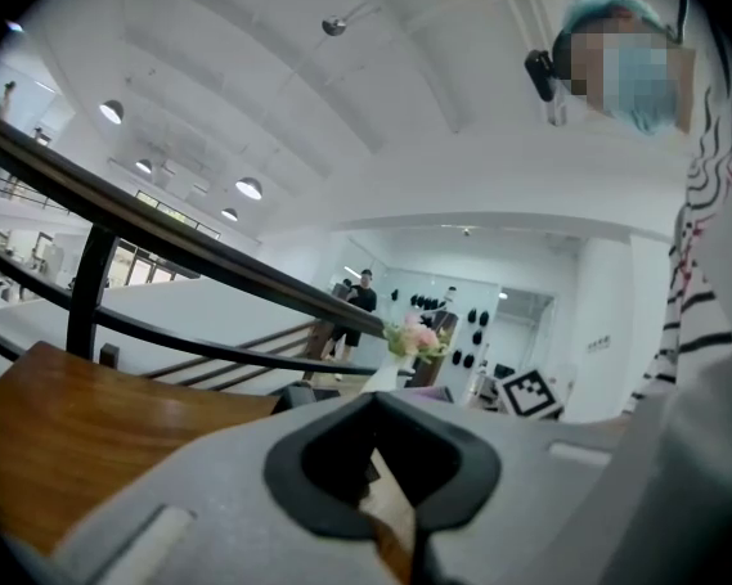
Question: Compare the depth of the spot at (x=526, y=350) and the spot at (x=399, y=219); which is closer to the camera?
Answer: The spot at (x=399, y=219).

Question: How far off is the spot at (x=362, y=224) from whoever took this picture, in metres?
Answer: Approx. 2.86 m.

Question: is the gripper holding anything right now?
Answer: nothing that i can clearly see

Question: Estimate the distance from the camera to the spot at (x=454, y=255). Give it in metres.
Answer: Approx. 3.90 m.

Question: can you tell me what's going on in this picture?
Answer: a wide-angle view over a gripper's black jaws shows a white room with dark railings, a wooden surface, pink flowers, a black and white square marker, a masked person up close and people in the background.

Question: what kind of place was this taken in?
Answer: it's a bright indoor space with white walls, a high white ceiling and dark railings.

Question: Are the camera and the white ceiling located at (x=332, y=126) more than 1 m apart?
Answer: Yes.

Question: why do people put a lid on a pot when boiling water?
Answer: the lid traps heat so the water boils faster.

